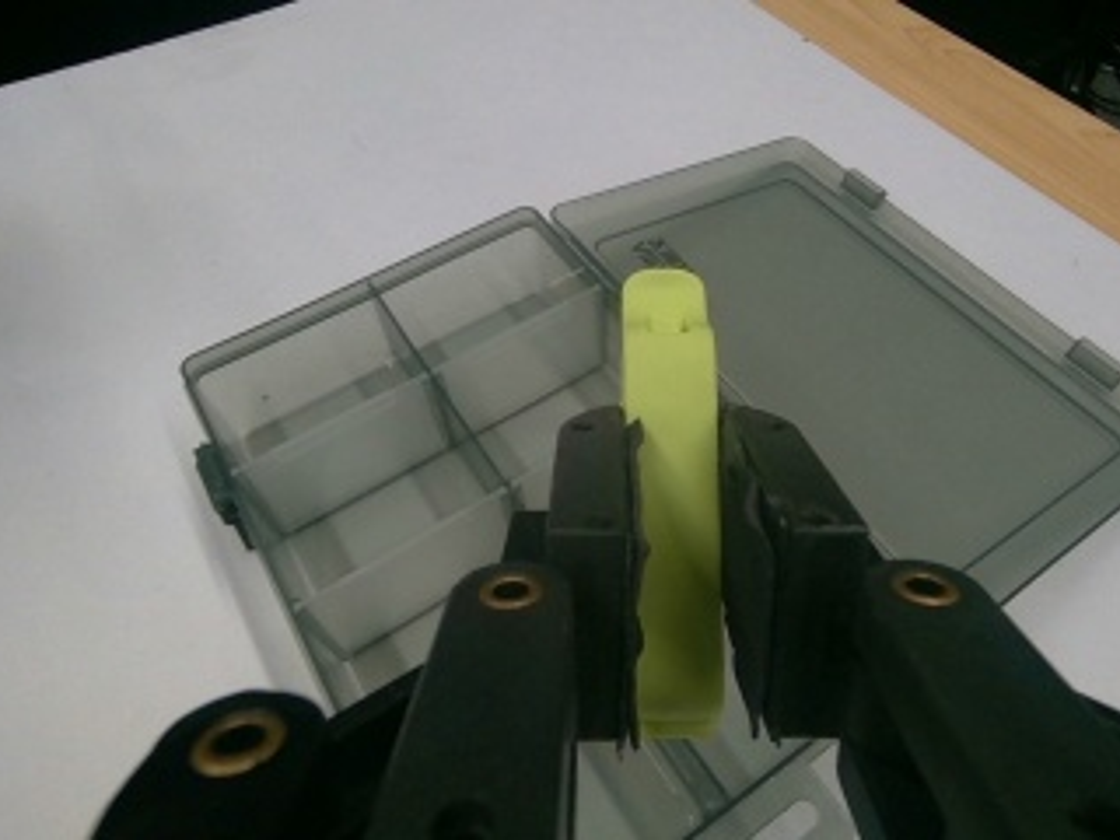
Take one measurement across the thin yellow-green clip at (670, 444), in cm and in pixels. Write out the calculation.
Actual size: about 5.6 cm
Endpoints: (663, 270), (684, 735)
Apparent size = sqrt((684 - 663)^2 + (735 - 270)^2) = 465 px
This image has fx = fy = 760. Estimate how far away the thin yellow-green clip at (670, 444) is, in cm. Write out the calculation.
Distance from the camera = focal length * actual size / apparent size = 760 * 5.6 / 465 = 9.2 cm
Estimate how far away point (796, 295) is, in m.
0.289
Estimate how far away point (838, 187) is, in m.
0.323
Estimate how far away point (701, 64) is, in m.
0.391
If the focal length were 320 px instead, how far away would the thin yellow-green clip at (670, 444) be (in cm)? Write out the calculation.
Distance from the camera = focal length * actual size / apparent size = 320 * 5.6 / 465 = 3.9 cm
